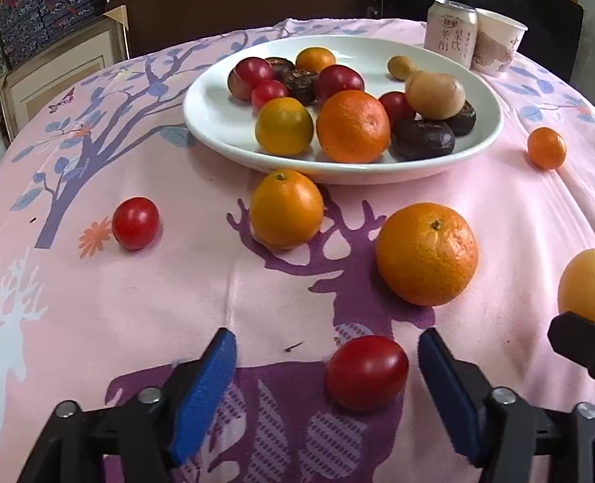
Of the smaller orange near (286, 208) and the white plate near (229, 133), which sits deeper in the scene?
the white plate

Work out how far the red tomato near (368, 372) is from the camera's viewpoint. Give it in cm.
10.1 centimetres

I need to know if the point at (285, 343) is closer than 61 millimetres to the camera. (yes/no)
no

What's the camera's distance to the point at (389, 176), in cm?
15.7 centimetres

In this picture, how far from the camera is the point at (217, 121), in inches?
9.0 inches

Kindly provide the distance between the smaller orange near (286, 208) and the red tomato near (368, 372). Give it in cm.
7.9 centimetres

